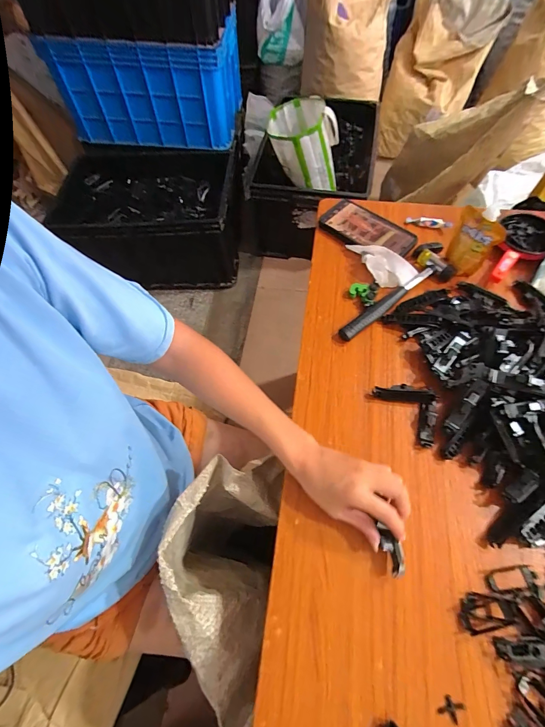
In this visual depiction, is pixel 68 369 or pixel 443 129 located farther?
pixel 443 129

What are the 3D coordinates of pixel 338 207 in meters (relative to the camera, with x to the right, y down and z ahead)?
(0.122, -0.284, 0.625)

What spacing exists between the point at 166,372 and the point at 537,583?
45.7 centimetres

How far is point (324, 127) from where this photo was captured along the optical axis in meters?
1.093

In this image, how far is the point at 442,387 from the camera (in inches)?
17.76

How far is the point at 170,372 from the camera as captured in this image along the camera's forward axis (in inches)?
15.73

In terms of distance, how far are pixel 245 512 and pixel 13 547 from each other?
410 millimetres

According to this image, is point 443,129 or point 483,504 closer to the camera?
point 483,504

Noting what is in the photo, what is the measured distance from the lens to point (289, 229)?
1353 mm

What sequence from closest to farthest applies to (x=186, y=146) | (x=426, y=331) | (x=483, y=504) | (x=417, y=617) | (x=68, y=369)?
(x=68, y=369), (x=417, y=617), (x=483, y=504), (x=426, y=331), (x=186, y=146)

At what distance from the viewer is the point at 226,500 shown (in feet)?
1.838

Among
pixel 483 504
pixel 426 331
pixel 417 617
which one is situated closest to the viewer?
pixel 417 617

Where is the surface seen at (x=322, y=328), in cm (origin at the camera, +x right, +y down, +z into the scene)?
(7.7, -5.4, 51.8)

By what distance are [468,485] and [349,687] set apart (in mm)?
241

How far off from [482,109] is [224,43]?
2.962ft

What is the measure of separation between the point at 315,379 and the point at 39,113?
198.9 centimetres

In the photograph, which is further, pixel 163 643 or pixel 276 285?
pixel 276 285

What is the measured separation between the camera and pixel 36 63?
151.0 centimetres

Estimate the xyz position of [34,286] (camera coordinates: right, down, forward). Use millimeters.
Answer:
(-165, -54, 244)

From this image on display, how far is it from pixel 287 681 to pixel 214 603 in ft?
0.399

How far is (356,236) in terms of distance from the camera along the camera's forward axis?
583mm

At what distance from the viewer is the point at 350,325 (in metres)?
0.494

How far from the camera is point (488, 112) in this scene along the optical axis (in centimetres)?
108.2
